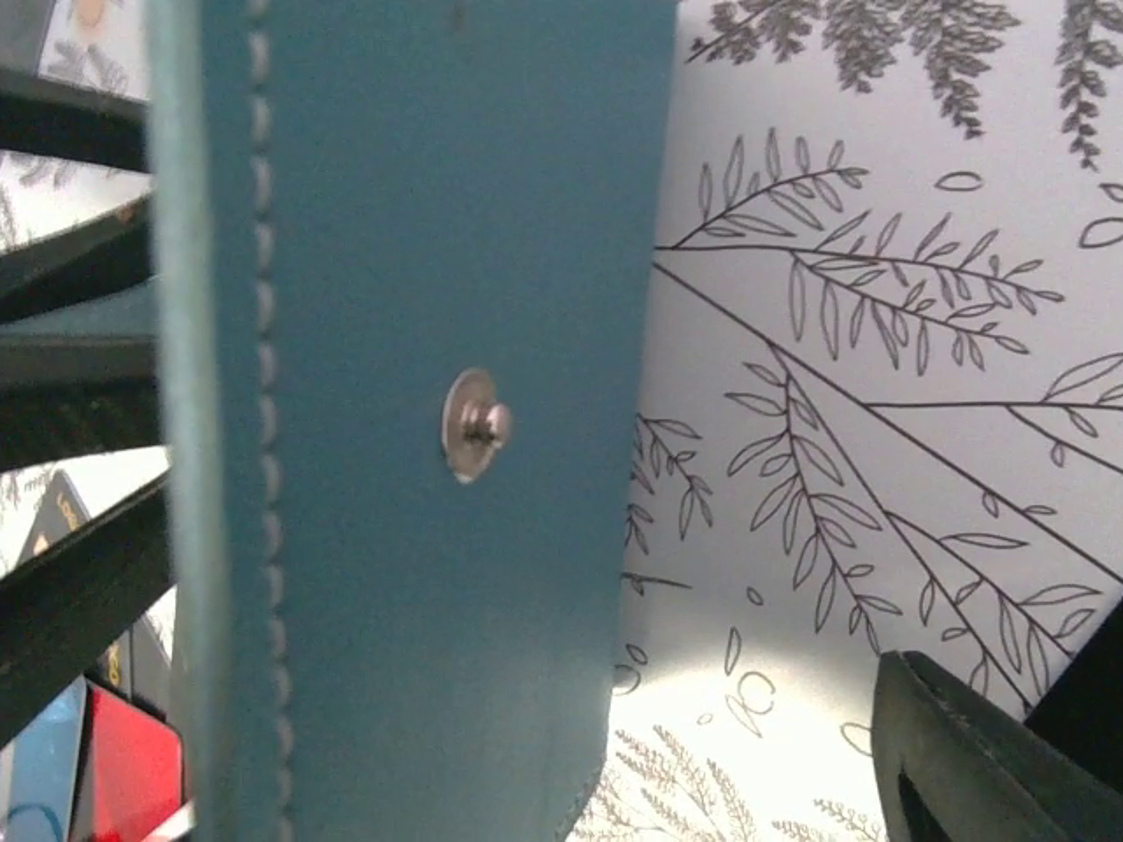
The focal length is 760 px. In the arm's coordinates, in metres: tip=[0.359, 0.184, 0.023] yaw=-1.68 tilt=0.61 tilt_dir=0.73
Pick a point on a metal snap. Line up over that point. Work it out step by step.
Metal snap: at (474, 423)
Spot straight below the gripper: (730, 659)
Error right in the image ≈ -0.006 m
Error up in the image ≈ 0.036 m
Image right, in the arm's axes = (cos(yaw), sin(yaw)) = (cos(-1.68), sin(-1.68)) = (-0.109, -0.994)
Image up, in the arm's axes = (-sin(yaw), cos(yaw)) = (0.994, -0.109)
Move = error right · image right + error up · image up = -0.006 · (-0.109, -0.994) + 0.036 · (0.994, -0.109) = (0.036, 0.002) m
New position = tip + move = (0.359, 0.184) + (0.036, 0.002) = (0.395, 0.186) m
Distance to move = √(0.036² + 0.002²) = 0.036 m
Lined up already (within 0.02 m)? 0.036 ≥ 0.02, so no
